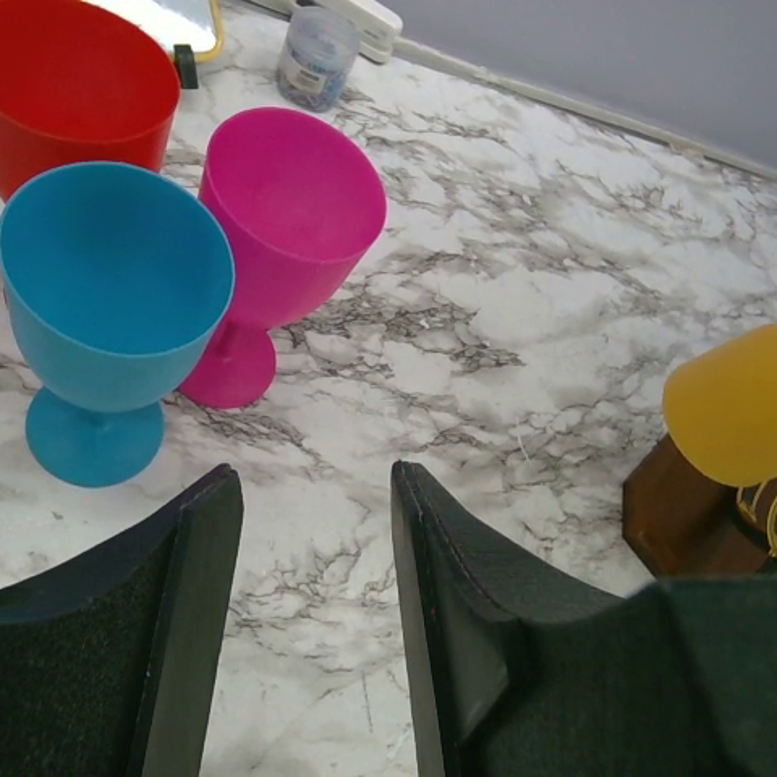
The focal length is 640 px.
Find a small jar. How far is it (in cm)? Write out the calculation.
Position in the image: (324, 41)
Edges: (284, 49), (351, 69)
Apparent size = sqrt((351 - 284)**2 + (69 - 49)**2) = 70 px
True size ~ 5.5 cm
Distance = focal length * true size / apparent size = 640 * 5.5 / 70 = 50.3 cm
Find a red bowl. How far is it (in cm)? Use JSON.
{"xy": [68, 84], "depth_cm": 28.4}
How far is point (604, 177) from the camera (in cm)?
66.3
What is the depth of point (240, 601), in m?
0.353
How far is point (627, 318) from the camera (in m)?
0.582
